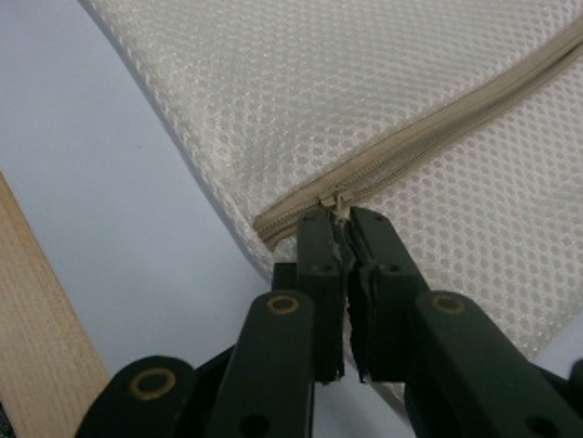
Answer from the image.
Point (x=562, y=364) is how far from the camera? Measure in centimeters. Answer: 9.8
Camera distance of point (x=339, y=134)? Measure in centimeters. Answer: 10.8
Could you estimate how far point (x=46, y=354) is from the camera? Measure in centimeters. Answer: 11.8
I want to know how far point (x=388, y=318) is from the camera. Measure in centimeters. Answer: 7.3
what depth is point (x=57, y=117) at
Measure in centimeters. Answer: 13.0
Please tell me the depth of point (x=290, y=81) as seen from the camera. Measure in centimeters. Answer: 13.3
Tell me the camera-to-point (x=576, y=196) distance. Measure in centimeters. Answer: 10.8
